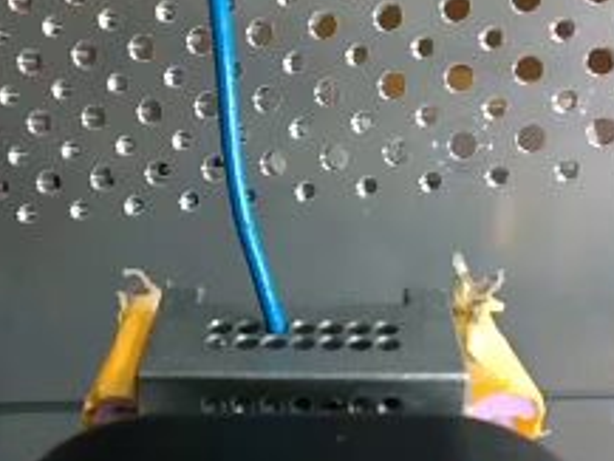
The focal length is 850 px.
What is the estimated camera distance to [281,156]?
30.1 centimetres

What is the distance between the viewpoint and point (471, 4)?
0.278m

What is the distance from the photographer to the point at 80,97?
31.2 cm

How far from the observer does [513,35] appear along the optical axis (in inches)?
10.88

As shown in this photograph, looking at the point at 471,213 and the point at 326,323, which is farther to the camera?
the point at 471,213

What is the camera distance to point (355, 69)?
289 mm

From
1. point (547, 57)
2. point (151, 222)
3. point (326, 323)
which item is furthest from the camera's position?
point (151, 222)

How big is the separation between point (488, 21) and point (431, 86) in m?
0.026

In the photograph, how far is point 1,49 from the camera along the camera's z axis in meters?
0.317

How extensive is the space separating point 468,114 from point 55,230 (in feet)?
0.516

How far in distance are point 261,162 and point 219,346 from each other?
0.191m

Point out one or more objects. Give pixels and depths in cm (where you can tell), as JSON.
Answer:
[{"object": "connector", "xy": [298, 377], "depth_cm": 10.7}, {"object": "blue cable", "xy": [233, 139]}]

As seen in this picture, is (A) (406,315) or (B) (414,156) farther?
(B) (414,156)

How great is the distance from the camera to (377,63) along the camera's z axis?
11.31 inches

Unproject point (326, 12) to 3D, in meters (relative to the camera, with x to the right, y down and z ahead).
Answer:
(0.007, -0.072, 0.290)

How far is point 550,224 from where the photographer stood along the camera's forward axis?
281mm

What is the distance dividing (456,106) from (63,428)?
0.193 m

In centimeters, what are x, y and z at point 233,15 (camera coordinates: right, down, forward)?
(-2.5, -7.3, 29.6)
